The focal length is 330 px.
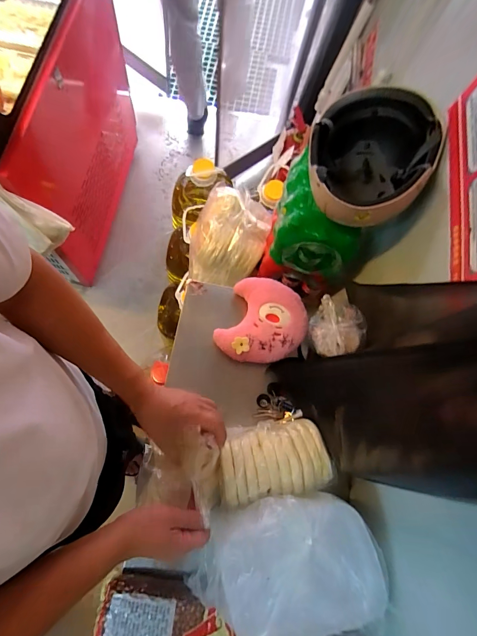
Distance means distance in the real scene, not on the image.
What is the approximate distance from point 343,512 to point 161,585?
345 mm

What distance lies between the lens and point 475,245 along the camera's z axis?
50.2 centimetres

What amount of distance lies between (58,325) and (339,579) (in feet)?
1.671

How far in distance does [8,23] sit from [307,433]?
4.756ft

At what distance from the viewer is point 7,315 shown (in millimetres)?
365

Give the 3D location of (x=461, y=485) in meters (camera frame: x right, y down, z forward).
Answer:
(0.182, 0.142, 0.298)

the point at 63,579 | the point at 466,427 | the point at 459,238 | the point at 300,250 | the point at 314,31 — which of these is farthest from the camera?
the point at 314,31

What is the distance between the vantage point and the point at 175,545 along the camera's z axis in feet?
1.413

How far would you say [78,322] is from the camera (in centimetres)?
40.3

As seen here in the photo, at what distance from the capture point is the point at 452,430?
1.021 ft

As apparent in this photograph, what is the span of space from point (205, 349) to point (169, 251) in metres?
0.647

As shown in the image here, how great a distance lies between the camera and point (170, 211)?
5.712 ft

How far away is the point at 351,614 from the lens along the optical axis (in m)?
0.446

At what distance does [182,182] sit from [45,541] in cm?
133.7

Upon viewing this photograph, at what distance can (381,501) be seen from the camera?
0.596 meters

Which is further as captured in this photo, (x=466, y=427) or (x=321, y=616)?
(x=321, y=616)

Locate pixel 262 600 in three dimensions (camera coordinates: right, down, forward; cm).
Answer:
(2.8, 38.5, 43.9)

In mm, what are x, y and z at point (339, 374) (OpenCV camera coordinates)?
(154, 95, 553)

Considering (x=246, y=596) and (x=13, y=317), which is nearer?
(x=13, y=317)

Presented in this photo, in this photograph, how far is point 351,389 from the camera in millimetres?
537

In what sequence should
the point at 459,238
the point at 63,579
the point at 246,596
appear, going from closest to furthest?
the point at 63,579 < the point at 246,596 < the point at 459,238

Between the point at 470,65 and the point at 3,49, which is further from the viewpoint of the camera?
the point at 3,49

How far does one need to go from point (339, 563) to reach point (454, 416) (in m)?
0.299
